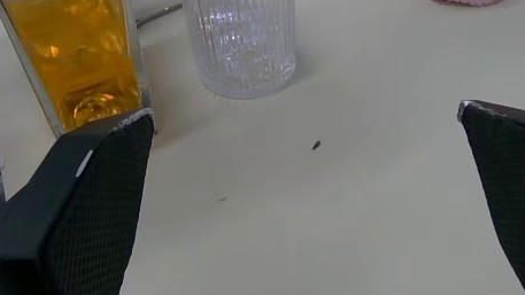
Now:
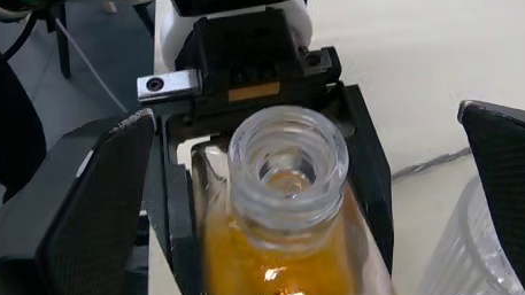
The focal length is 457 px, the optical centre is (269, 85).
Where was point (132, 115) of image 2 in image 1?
on the gripper
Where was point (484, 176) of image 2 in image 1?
on the gripper
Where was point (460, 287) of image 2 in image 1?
out of view
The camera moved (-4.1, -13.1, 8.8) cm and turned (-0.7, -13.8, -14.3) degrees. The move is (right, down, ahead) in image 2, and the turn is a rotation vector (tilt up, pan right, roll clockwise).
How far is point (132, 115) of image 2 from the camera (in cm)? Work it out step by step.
Match in image 1: it moves with the camera, so can't triangulate
Depth ≈ 8.8 cm
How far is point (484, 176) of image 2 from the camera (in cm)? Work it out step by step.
Match in image 1: it moves with the camera, so can't triangulate
Depth ≈ 9.5 cm
